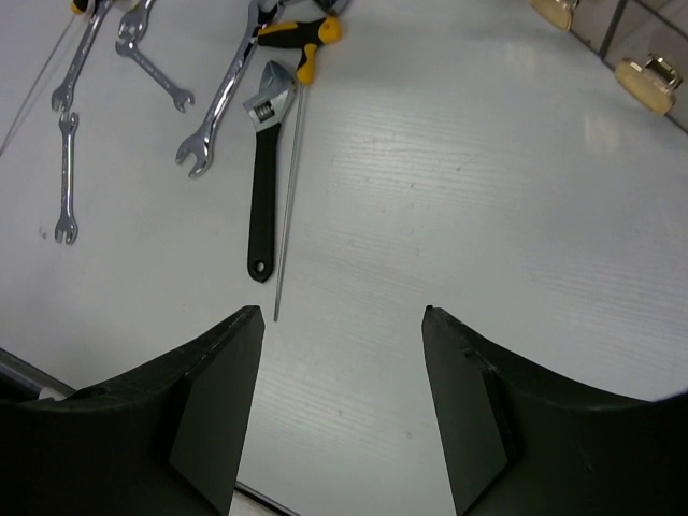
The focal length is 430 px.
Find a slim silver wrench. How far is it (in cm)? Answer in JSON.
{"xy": [62, 96], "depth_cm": 47.3}
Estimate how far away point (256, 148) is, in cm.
36.6
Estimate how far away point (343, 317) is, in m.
0.328
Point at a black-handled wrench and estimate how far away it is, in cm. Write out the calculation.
Pixel: (269, 106)
Opposite edges: (248, 272), (274, 61)
Span in pixels = sqrt((274 - 248)^2 + (272 - 61)^2) = 213 px
Real span ≈ 18.2 cm
Distance from the camera = focal length * real span / span in pixels = 430 * 18.2 / 213 = 36.7 cm
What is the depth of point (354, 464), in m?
0.313
